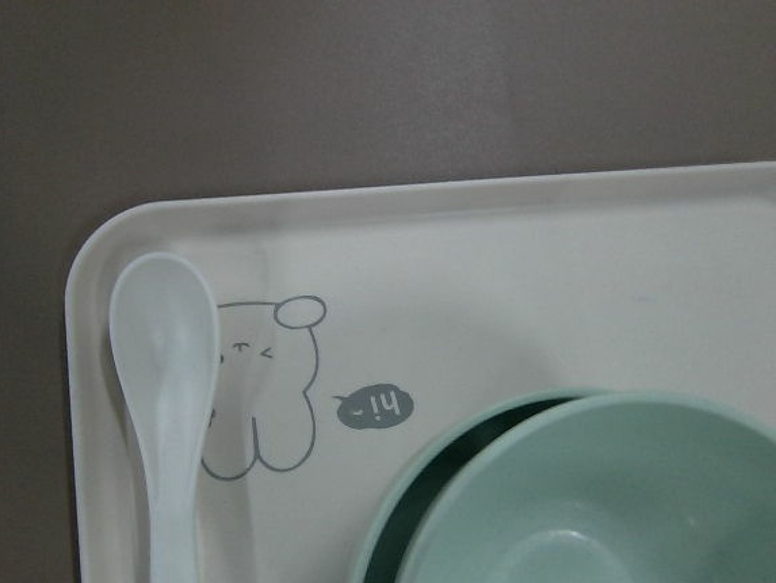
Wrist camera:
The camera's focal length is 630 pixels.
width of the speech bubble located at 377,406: 16 millimetres.
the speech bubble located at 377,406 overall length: 28 millimetres.
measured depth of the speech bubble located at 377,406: 232 millimetres.
